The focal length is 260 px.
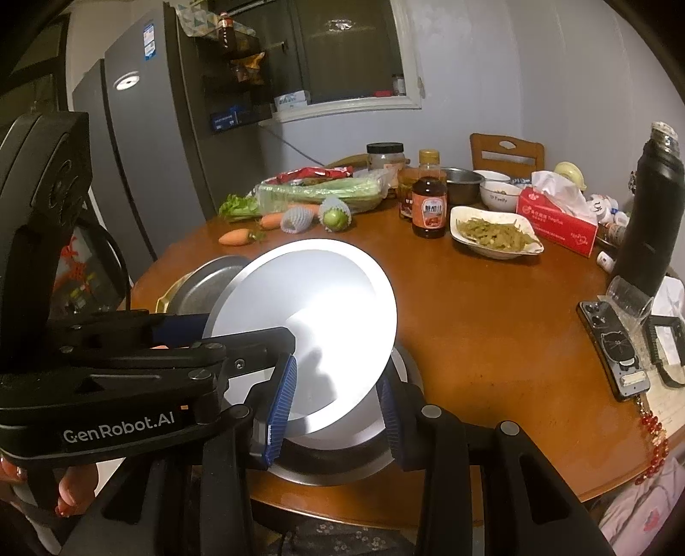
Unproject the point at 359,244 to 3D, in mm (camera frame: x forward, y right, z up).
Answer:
(452, 38, 83)

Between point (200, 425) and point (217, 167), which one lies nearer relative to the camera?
point (200, 425)

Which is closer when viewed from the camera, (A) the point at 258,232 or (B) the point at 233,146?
(A) the point at 258,232

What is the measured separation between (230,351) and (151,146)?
1.197 metres

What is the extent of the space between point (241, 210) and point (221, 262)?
0.279 metres

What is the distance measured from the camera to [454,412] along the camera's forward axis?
7.76 inches

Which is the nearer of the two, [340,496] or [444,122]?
[340,496]

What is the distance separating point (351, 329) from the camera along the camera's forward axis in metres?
0.157

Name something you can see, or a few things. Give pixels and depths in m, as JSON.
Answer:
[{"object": "bowl", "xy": [342, 462], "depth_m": 0.143}]

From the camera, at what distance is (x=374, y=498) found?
0.151 m

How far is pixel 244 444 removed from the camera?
67 millimetres

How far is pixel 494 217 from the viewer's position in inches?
17.20

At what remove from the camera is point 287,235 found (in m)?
0.519

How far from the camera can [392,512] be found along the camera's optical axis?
0.139m

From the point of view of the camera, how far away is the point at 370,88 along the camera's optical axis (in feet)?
3.660

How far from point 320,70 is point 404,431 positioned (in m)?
1.658

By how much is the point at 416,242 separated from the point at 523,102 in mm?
1379

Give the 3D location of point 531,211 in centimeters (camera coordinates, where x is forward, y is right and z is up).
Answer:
(39.1, 37.2, 15.7)
